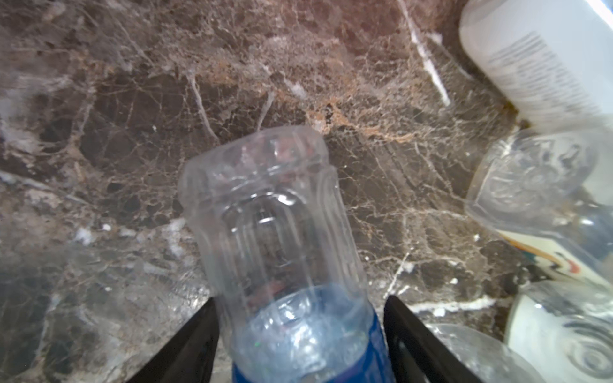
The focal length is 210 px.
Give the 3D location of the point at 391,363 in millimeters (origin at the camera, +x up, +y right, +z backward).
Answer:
(-69, 38, -89)

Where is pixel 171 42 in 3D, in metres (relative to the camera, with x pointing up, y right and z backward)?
(0.072, -0.071, -0.118)

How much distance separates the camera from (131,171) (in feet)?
0.373

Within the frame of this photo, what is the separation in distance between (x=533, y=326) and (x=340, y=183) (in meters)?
0.133

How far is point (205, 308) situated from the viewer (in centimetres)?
8.3

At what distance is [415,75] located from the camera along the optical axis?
13.9 centimetres

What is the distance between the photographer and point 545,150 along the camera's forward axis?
10.9 cm

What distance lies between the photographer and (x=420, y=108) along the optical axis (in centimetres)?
13.9

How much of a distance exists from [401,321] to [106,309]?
5.56 inches

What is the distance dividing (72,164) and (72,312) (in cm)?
7.0

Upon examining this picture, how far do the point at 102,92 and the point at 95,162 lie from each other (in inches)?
1.36

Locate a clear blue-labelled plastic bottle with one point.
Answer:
[275, 216]

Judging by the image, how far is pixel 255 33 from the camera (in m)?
0.124

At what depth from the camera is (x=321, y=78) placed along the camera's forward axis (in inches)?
5.10

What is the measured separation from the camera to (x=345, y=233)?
5.08 inches

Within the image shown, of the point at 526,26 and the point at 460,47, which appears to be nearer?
the point at 526,26

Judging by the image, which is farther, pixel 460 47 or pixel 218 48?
pixel 460 47
